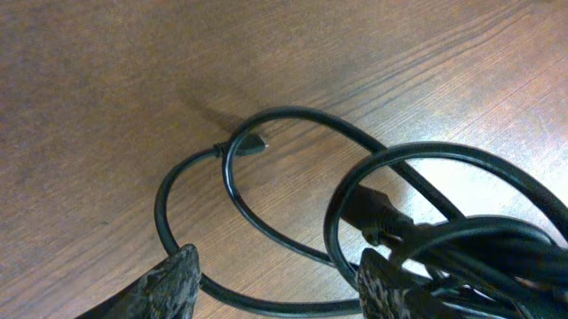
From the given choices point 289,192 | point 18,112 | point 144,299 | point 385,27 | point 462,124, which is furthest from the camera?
point 462,124

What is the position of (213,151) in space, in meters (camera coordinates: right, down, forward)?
(-0.053, -0.007, 0.212)

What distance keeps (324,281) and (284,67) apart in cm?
18.4

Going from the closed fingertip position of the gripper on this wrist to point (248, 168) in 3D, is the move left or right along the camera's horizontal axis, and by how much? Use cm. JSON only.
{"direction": "left", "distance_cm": 2.8}

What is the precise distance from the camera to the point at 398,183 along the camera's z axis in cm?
27.9

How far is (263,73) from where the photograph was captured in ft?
0.749

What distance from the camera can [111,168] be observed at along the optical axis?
19.0 centimetres

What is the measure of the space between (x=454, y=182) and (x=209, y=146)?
258 mm

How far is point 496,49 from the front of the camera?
33.2 centimetres

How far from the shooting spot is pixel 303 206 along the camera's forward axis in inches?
9.49

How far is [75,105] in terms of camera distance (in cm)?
18.3

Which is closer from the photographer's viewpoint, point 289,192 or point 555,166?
point 289,192

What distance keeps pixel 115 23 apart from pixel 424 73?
0.898ft

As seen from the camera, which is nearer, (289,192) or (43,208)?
(43,208)

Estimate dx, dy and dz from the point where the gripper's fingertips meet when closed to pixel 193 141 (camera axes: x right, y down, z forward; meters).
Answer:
(-0.066, -0.047, 0.114)

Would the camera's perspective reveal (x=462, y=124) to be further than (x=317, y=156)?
Yes

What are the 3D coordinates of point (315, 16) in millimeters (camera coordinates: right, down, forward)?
(26, -123, 245)

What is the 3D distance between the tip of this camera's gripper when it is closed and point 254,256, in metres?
0.139

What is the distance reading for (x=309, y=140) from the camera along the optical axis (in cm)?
24.3

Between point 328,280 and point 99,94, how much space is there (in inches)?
8.92

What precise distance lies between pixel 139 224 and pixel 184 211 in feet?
0.098

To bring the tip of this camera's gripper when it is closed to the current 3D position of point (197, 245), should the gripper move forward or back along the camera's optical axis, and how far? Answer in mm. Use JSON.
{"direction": "forward", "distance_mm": 115}

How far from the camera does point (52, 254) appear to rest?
0.584 ft

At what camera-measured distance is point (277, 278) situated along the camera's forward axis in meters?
0.233

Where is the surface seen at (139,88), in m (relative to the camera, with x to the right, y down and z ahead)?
(-0.099, -0.049, 0.196)

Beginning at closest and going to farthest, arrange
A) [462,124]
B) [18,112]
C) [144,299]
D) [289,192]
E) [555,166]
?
1. [144,299]
2. [18,112]
3. [289,192]
4. [462,124]
5. [555,166]

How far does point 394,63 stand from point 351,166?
111 mm
